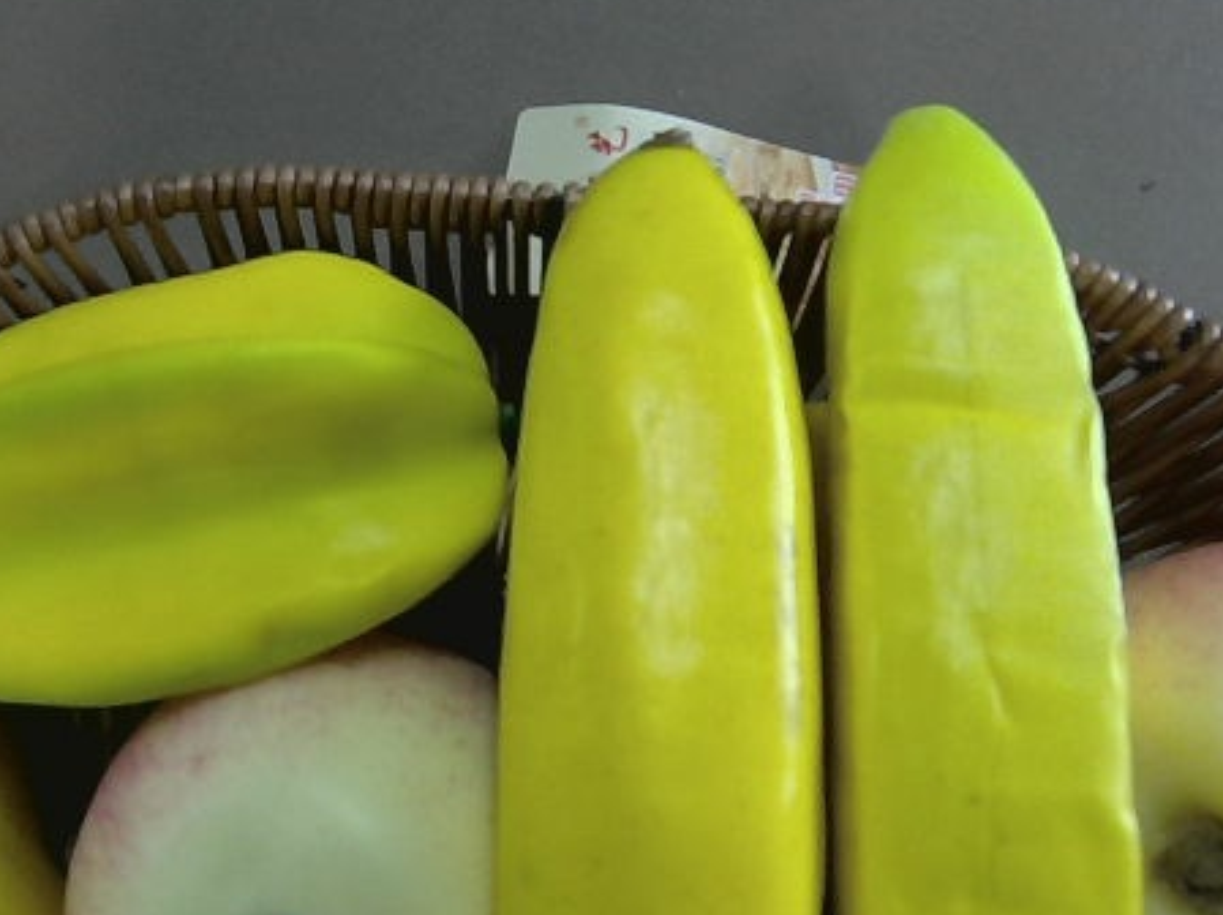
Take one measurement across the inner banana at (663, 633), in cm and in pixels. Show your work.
Real size ≈ 3.6 cm
Edge pixels: (505, 633), (818, 633)
Size in pixels = 818 - 505 = 313 px
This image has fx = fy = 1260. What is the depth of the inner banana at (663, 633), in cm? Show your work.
Distance from the camera = focal length × real size / size in pixels = 1260 × 3.6 / 313 = 14.5 cm
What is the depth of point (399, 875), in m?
0.158
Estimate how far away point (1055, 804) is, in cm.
14.0
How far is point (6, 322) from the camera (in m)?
0.211
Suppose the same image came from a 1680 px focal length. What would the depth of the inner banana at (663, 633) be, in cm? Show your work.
Distance from the camera = focal length × real size / size in pixels = 1680 × 3.6 / 313 = 19.3 cm
